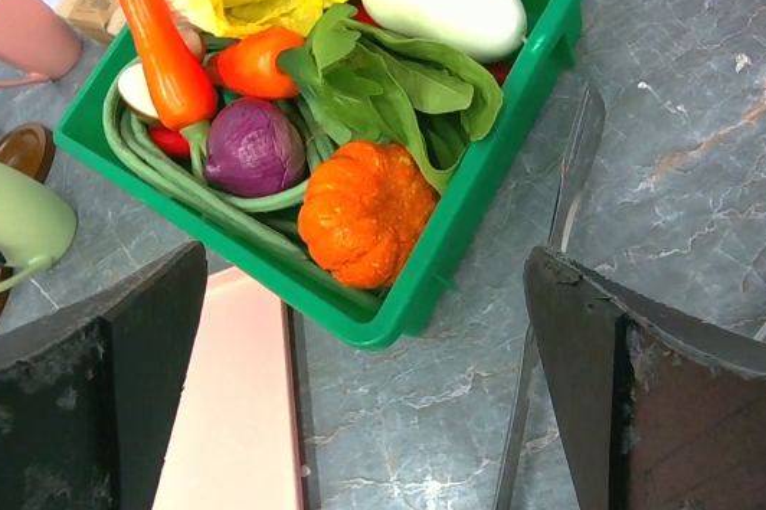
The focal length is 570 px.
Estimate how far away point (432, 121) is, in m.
0.321
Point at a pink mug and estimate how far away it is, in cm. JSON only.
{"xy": [0, 16], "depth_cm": 55.5}
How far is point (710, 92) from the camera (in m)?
0.299
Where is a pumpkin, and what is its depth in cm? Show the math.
Location: (370, 202)
Opposite edges: (331, 271), (397, 144)
Apparent span = sqrt((397 - 331)**2 + (271 - 144)**2) = 143 px
Real span ~ 7.5 cm
Depth = focal length * real span / apparent span = 570 * 7.5 / 143 = 29.9 cm
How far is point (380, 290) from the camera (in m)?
0.321
